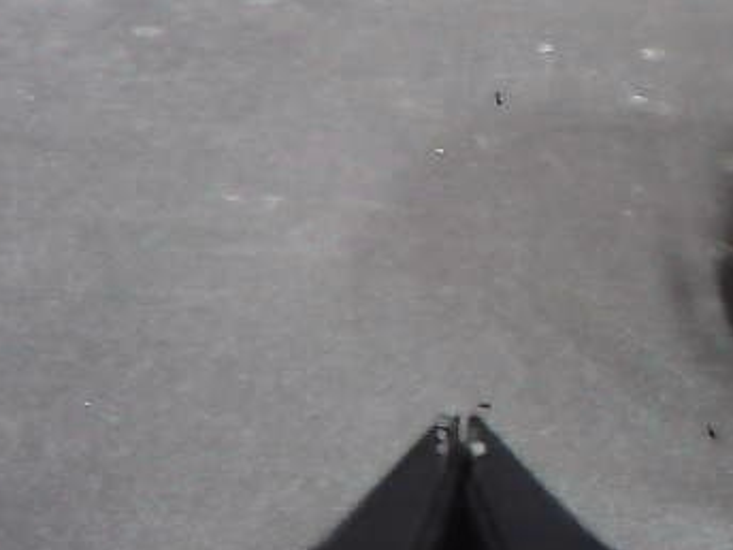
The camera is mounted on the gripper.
[request] distance camera the spot at (x=158, y=90)
Use meters. Use a full sentence.
[reply] In camera coordinates, the spot at (x=158, y=90) has a depth of 0.521 m.
[request] between the spot at (x=697, y=248) and the spot at (x=50, y=493) which is further from camera
Use a full sentence.
[reply] Of the spot at (x=697, y=248) and the spot at (x=50, y=493), the camera is farther from the spot at (x=697, y=248).
[request] Report the depth value at the spot at (x=665, y=374). Use meters. Use a full sentence.
[reply] The photo places the spot at (x=665, y=374) at a depth of 0.324 m.
